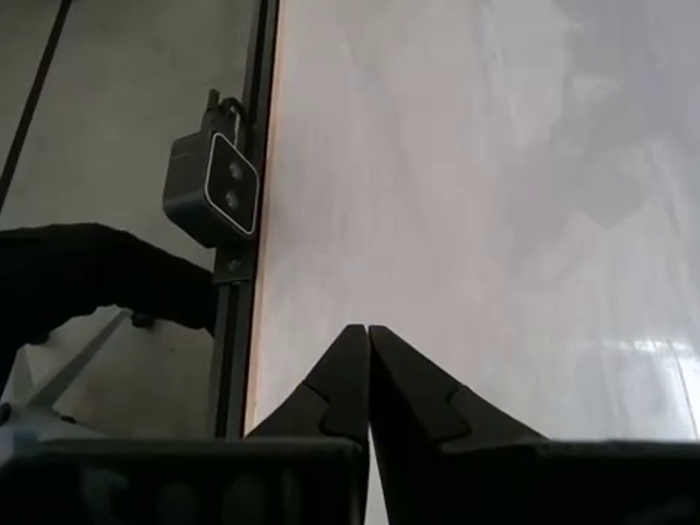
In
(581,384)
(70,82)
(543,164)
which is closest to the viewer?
(581,384)

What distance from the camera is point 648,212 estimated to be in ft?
0.675

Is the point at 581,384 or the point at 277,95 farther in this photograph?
the point at 277,95

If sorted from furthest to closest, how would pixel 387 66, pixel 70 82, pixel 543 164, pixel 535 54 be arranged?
pixel 70 82 > pixel 387 66 > pixel 535 54 > pixel 543 164

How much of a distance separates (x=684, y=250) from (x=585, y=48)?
0.389ft

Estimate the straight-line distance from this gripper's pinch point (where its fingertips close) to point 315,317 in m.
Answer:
0.121

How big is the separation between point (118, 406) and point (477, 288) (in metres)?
1.274

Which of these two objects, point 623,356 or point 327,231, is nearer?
point 623,356

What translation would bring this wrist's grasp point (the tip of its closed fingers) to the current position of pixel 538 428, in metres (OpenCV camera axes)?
(0.068, 0.044, 0.073)

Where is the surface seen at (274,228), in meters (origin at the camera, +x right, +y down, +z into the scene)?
(-0.042, -0.019, 0.258)

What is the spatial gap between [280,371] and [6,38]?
296.6 centimetres

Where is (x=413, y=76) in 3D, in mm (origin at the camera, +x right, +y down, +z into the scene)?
(36, -108, 275)

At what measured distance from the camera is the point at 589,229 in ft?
0.687

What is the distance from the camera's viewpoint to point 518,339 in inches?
7.81

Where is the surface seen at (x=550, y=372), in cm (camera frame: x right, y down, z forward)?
(7.9, 4.3, 19.0)

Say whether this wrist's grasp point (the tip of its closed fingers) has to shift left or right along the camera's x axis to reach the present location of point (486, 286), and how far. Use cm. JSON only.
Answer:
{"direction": "right", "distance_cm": 5.6}

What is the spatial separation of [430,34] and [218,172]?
0.513 feet

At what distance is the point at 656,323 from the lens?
18.7 cm

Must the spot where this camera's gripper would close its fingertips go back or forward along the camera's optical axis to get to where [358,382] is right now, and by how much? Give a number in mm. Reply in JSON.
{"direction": "back", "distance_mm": 34}

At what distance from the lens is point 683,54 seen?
0.760 ft

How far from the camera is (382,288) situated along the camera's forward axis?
22.5cm

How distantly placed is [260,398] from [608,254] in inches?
6.52

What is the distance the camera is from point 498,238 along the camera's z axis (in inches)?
8.65

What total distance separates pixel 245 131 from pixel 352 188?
0.300 ft

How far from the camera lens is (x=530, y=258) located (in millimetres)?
211

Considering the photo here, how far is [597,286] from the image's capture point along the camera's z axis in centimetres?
19.9

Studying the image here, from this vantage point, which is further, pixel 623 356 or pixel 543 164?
pixel 543 164
